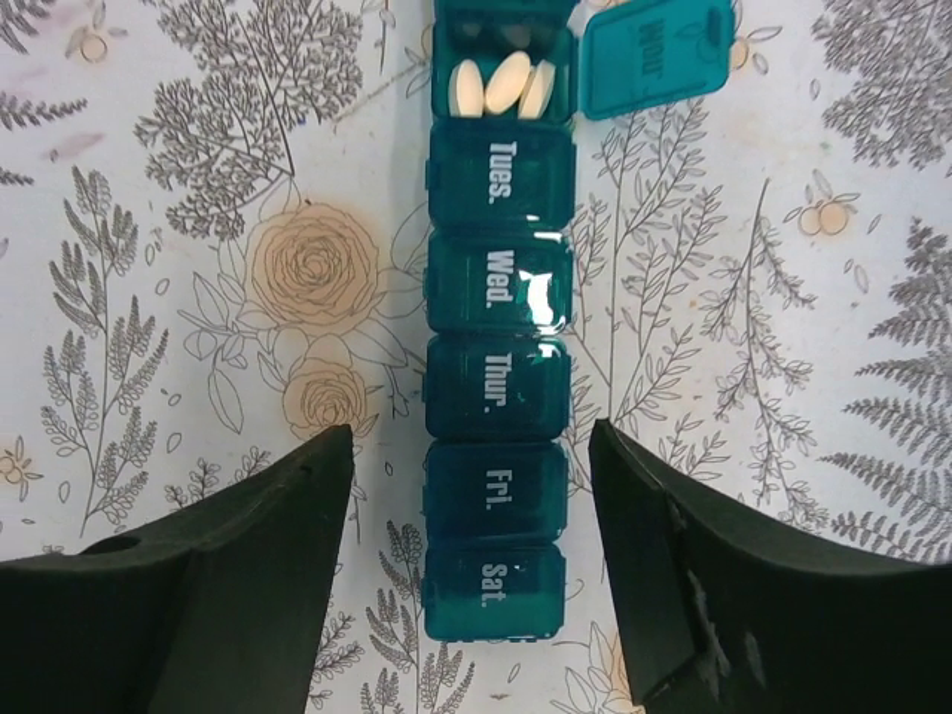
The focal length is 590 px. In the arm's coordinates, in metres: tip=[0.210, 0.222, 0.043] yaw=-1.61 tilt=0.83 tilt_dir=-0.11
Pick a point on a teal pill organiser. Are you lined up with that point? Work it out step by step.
Teal pill organiser: at (491, 283)
Spot straight below the gripper: (469, 432)
Offset right in the picture ≈ 0.006 m
Offset up in the picture ≈ 0.040 m
Picture right, in the arm's axes = (cos(yaw), sin(yaw)) = (cos(-1.61), sin(-1.61)) = (-0.039, -0.999)
Picture up, in the arm's axes = (-sin(yaw), cos(yaw)) = (0.999, -0.039)
Move = offset right · picture right + offset up · picture up = 0.006 · (-0.039, -0.999) + 0.040 · (0.999, -0.039) = (0.040, -0.008) m
New position = tip + move = (0.210, 0.222) + (0.040, -0.008) = (0.250, 0.214) m
Length of the move = √(0.040² + (-0.008)²) = 0.041 m
Lined up (within 0.02 m)? 0.041 ≥ 0.02, so no
